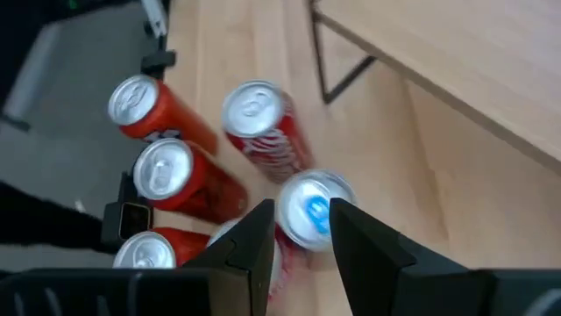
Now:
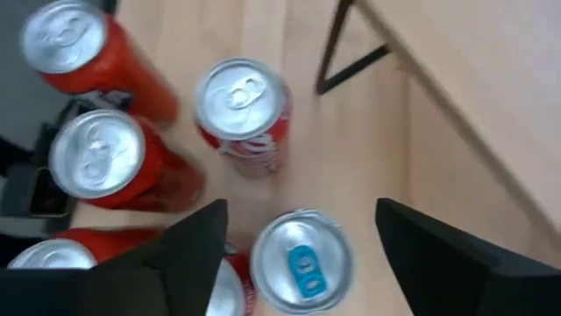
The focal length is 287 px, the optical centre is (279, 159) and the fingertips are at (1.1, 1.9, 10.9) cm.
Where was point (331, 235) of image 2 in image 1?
[335, 184]
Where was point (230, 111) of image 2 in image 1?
[247, 118]
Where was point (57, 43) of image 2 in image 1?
[128, 105]
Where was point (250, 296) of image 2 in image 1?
[286, 252]
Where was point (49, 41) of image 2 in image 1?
[123, 105]
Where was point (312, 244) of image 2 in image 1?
[321, 192]
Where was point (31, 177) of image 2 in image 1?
[119, 209]
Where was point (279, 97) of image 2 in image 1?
[281, 101]
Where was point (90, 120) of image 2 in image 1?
[155, 148]
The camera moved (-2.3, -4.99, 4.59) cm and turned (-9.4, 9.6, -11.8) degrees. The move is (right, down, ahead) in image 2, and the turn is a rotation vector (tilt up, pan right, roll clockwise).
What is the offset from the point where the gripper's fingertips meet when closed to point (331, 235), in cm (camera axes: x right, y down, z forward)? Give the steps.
Same point in image 1: (335, 184)
Lens distortion: small
With the camera's turn undone = (335, 184) rotated by (9.4, -9.6, 11.8) degrees = (285, 143)
Shift in y = 143 − 235 = -92 px
Pixels from centre = 143 − 159 = -16 px
Depth = (focal length × move down − pixels from centre × move ahead) / shift = (287 × (-4.99) − (-16) × 4.59) / (-92) = (-1432.13 − (-73.44)) / (-92) = -1358.69 / (-92) = 14.8 cm
Right of the camera = (x − centre x) × depth / focal length = (331 − 279) × 14.8 / 287 = 2.7 cm
Down from the camera = (y − centre y) × depth / focal length = (235 − 159) × 14.8 / 287 = 3.9 cm
Offset = (right, down, depth) − fingertips = (2.7, 3.9, 14.8) − (1.1, 1.9, 10.9) = (1.6, 2.0, 3.9) cm
Between the fingers? no
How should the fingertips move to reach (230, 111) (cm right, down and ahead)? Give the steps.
Same point in image 1: (247, 118)
Lens distortion: small
With the camera's turn undone = (247, 118) rotated by (9.4, -9.6, 11.8) degrees = (210, 55)
Shift in y = 55 − 111 = -56 px
Pixels from centre = 55 − 159 = -104 px
Depth = (focal length × move down − pixels from centre × move ahead) / shift = (287 × (-4.99) − (-104) × 4.59) / (-56) = (-1432.13 − (-477.36)) / (-56) = -954.77 / (-56) = 17.0 cm
Right of the camera = (x − centre x) × depth / focal length = (230 − 279) × 17.0 / 287 = -2.9 cm
Down from the camera = (y − centre y) × depth / focal length = (111 − 159) × 17.0 / 287 = -2.8 cm
Offset = (right, down, depth) − fingertips = (-2.9, -2.8, 17.0) − (1.1, 1.9, 10.9) = (-4.0, -4.7, 6.1) cm
Between the fingers? no
